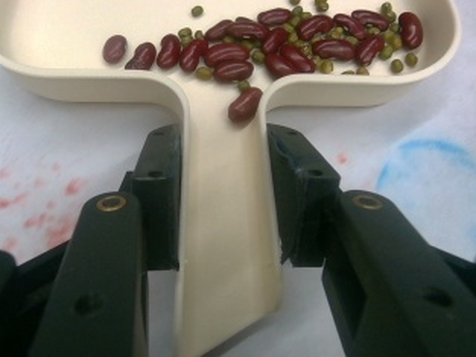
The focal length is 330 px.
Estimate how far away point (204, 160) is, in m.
0.107
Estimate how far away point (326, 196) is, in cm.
7.4
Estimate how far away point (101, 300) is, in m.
0.049
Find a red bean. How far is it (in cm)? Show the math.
Pixel: (242, 110)
Opposite edges: (232, 121), (259, 90)
Span in pixels = √((259 - 232)² + (121 - 90)²) = 41 px
Physical span ≈ 1.4 cm
Distance = focal length × physical span / span in pixels = 330 × 1.4 / 41 = 11.3 cm
